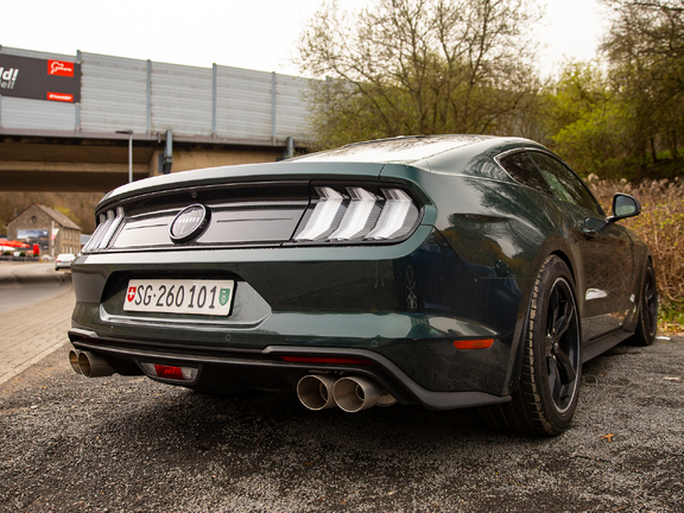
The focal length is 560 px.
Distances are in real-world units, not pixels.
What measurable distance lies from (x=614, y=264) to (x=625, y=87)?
22013 mm

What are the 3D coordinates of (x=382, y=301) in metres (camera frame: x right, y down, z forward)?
(0.13, 0.14, 1.77)

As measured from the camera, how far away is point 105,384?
11.9 ft

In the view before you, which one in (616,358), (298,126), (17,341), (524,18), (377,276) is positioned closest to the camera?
(377,276)

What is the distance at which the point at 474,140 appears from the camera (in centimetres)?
257

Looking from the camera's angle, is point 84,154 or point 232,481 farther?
point 84,154

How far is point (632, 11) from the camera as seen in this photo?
2027 cm

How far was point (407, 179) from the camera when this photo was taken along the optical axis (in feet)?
6.13

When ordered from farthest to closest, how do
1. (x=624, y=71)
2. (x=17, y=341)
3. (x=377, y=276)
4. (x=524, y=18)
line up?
1. (x=624, y=71)
2. (x=524, y=18)
3. (x=17, y=341)
4. (x=377, y=276)

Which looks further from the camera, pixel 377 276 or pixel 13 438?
pixel 13 438

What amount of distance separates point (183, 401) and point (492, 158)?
2.08 m

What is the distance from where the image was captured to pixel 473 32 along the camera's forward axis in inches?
680

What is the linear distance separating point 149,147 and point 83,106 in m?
3.26

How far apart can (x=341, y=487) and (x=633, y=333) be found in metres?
3.29

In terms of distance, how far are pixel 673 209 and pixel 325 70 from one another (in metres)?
13.4

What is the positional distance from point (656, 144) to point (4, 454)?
1247 inches

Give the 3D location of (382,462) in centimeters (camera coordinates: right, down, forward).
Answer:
(16, 78, 213)

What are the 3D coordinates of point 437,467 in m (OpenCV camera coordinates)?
(0.36, 0.78, 2.08)

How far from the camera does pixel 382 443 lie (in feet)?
7.67

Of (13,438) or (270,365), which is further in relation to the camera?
(13,438)

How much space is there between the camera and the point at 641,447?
7.34 ft

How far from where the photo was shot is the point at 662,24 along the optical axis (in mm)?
20432

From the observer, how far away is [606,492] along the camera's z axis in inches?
72.3
